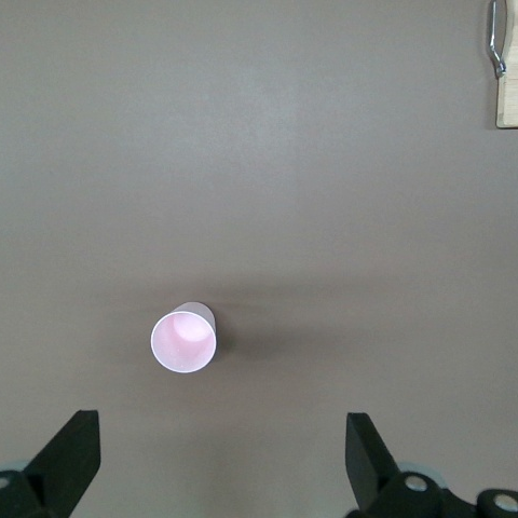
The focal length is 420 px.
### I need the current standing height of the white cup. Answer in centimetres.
6.9 centimetres

